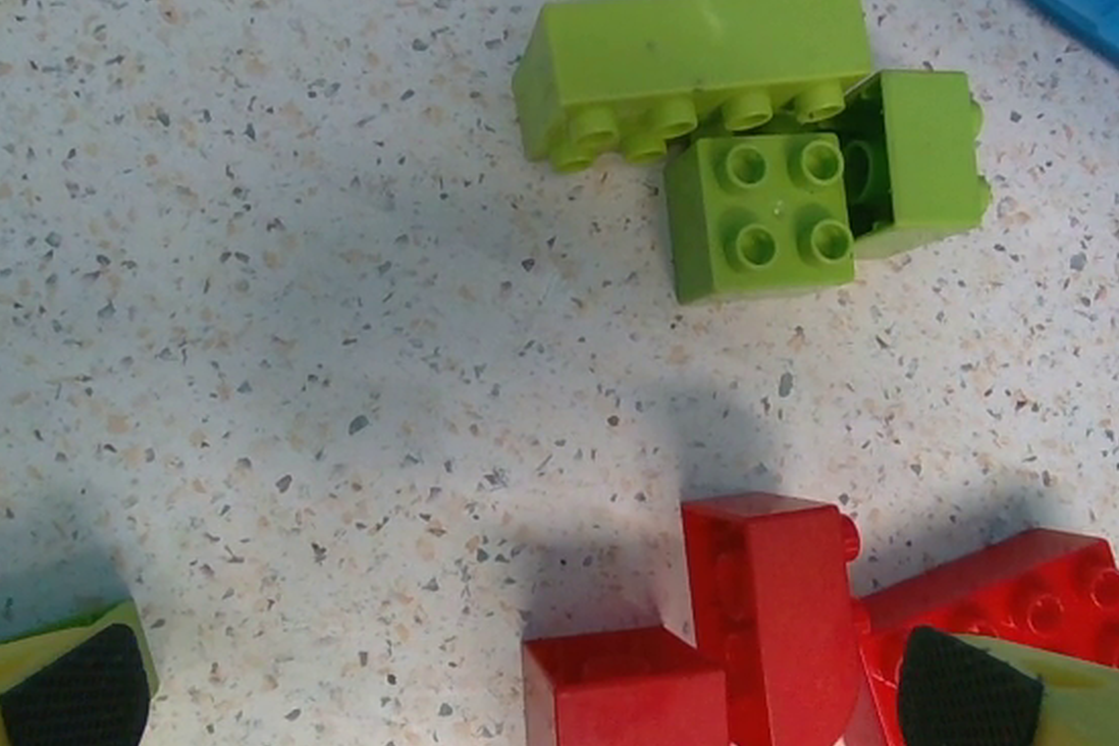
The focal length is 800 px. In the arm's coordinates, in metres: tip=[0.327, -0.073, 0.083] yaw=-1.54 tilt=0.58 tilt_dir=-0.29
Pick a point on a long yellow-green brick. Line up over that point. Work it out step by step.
Long yellow-green brick: at (698, 68)
Going straight down, the gripper lands at: (451, 574)
Gap right in the picture ≈ 0.040 m
Gap up in the picture ≈ 0.097 m
Picture right, in the arm's axes = (cos(yaw), sin(yaw)) = (cos(-1.54), sin(-1.54)) = (0.031, -1.000)
Picture up, in the arm's axes = (-sin(yaw), cos(yaw)) = (1.000, 0.031)
Move = gap right × picture right + gap up × picture up = 0.040 × (0.031, -1.000) + 0.097 × (1.000, 0.031) = (0.098, -0.037) m
New position = tip + move = (0.327, -0.073) + (0.098, -0.037) = (0.425, -0.110) m
Distance to move = √(0.098² + (-0.037)²) = 0.105 m
Lined up already (within 0.02 m)? 0.105 ≥ 0.02, so no
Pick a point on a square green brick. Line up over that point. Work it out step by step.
Square green brick: at (761, 217)
Going straight down, the gripper lands at: (451, 574)
Gap right in the picture ≈ 0.059 m
Gap up in the picture ≈ 0.073 m
Picture right, in the arm's axes = (cos(yaw), sin(yaw)) = (cos(-1.54), sin(-1.54)) = (0.031, -1.000)
Picture up, in the arm's axes = (-sin(yaw), cos(yaw)) = (1.000, 0.031)
Move = gap right × picture right + gap up × picture up = 0.059 × (0.031, -1.000) + 0.073 × (1.000, 0.031) = (0.075, -0.057) m
New position = tip + move = (0.327, -0.073) + (0.075, -0.057) = (0.402, -0.130) m
Distance to move = √(0.075² + (-0.057)²) = 0.094 m
Lined up already (within 0.02 m)? 0.094 ≥ 0.02, so no
